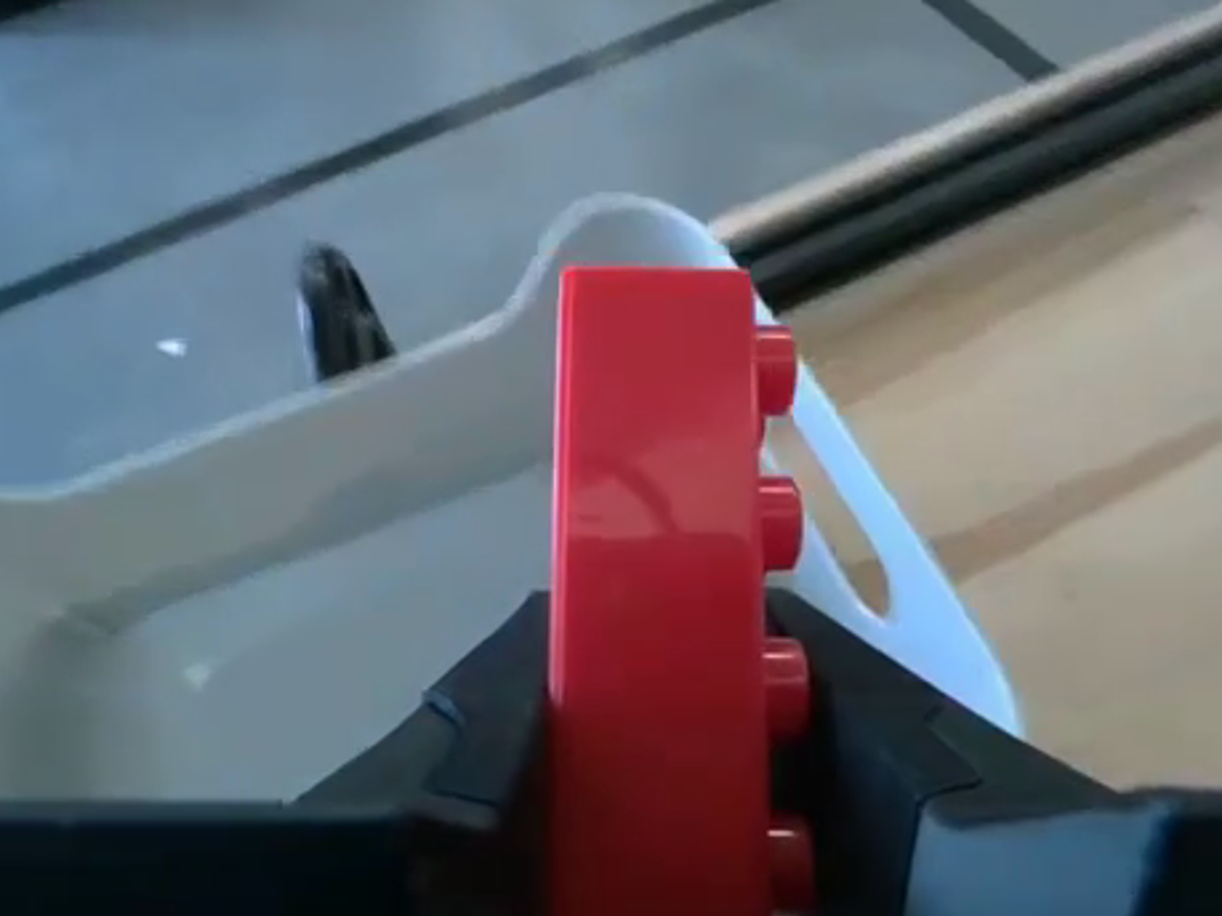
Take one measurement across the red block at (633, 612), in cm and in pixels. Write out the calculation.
Physical span ≈ 1.9 cm
Edges: (549, 610), (762, 617)
Apparent span = √((762 − 549)² + (617 − 610)²) = 213 px
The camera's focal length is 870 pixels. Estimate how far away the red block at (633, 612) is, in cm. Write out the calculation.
Distance = focal length × physical span ÷ apparent span = 870 × 1.9 ÷ 213 = 7.8 cm
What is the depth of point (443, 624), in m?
0.221
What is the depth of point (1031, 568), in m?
0.214
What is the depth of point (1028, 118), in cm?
27.5
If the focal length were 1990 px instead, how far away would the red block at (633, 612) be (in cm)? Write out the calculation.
Distance = focal length × physical span ÷ apparent span = 1990 × 1.9 ÷ 213 = 17.8 cm
